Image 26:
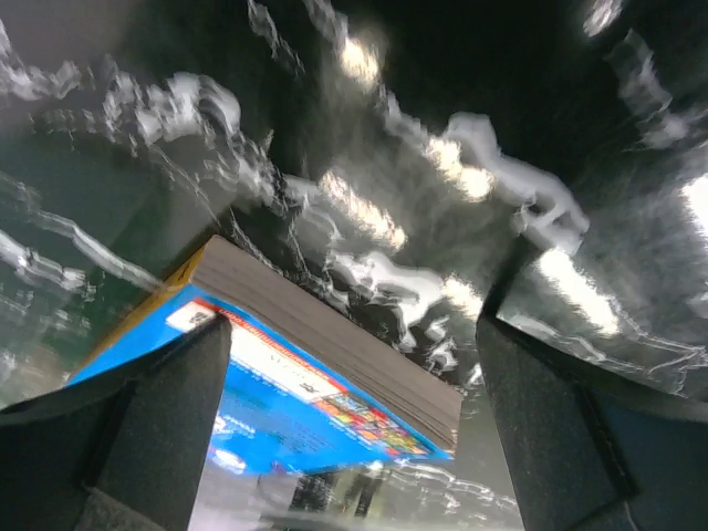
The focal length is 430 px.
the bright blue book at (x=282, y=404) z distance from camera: 0.19m
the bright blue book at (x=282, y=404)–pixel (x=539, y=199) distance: 0.14m
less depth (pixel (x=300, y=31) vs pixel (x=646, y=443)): Pixel (x=646, y=443)
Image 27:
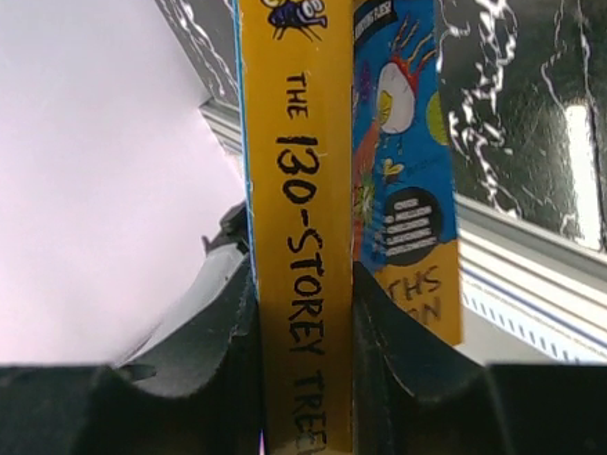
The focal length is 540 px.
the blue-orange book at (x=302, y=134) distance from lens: 0.09m
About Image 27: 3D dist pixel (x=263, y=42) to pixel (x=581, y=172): 0.27m
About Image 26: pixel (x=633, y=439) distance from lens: 0.07m
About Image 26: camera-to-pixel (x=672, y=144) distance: 0.09m
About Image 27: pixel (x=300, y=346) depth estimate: 0.11m
